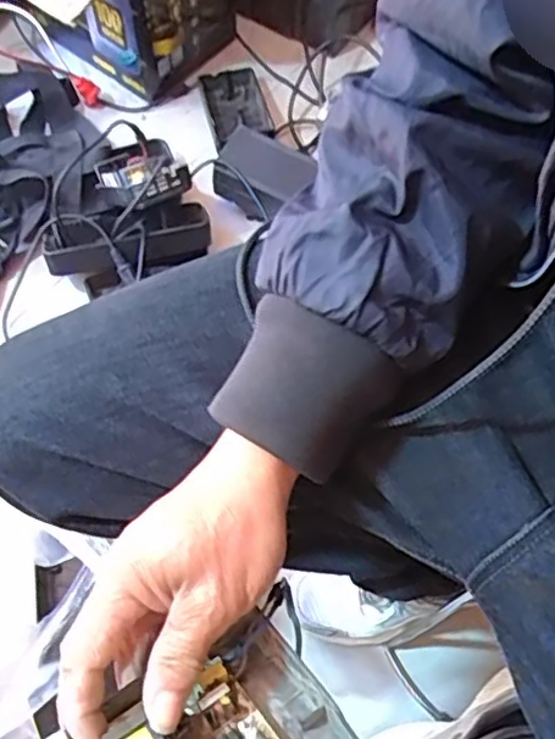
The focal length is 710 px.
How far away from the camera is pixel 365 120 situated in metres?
0.344

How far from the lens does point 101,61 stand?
3.603 ft

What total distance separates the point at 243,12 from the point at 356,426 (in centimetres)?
94.2

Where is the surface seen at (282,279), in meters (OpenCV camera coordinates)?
(0.002, -0.043, 0.349)

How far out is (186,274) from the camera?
0.441 m

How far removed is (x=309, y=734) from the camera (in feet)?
1.132

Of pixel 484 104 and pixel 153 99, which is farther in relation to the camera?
pixel 153 99

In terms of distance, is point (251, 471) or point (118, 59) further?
point (118, 59)

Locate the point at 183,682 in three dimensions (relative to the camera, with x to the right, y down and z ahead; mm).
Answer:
(-43, 145, 314)

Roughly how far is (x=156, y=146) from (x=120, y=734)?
86.2 centimetres

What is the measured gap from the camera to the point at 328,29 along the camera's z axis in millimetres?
1094

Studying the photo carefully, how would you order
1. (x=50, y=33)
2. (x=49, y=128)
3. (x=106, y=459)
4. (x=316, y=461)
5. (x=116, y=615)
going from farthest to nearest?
(x=50, y=33)
(x=49, y=128)
(x=106, y=459)
(x=316, y=461)
(x=116, y=615)

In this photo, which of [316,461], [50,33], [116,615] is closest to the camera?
[116,615]

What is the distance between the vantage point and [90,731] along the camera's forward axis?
11.98 inches

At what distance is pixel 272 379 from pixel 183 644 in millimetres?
130

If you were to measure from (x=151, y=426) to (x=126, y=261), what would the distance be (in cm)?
51.9

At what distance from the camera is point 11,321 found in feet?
2.973

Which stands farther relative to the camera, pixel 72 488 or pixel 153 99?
pixel 153 99

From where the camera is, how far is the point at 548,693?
331 mm

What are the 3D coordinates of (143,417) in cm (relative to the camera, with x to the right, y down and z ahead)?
(-7.8, 2.8, 40.4)

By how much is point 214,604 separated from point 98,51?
101.8 centimetres

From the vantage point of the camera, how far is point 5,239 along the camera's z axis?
3.052 feet

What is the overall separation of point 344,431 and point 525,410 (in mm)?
101
